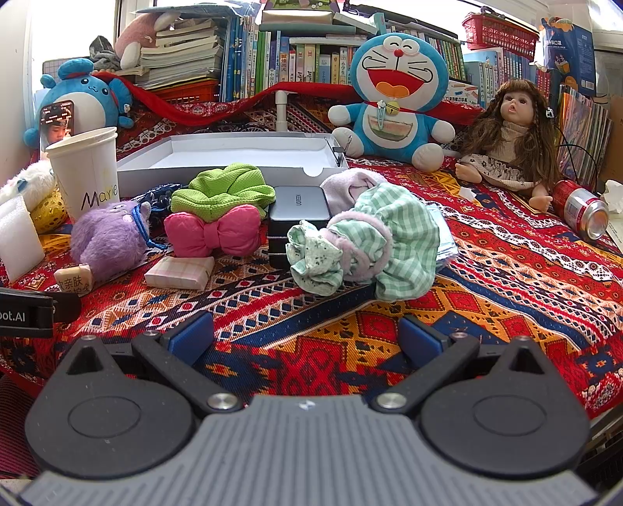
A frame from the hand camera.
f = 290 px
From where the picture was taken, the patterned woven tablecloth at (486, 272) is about 207 millimetres away.
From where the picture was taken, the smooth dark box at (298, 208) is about 199 millimetres away.
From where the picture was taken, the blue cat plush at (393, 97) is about 419 millimetres away.
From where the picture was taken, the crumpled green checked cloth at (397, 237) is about 168 millimetres away.
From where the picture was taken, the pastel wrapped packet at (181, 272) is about 174 millimetres away.
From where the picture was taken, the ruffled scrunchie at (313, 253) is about 148 millimetres away.
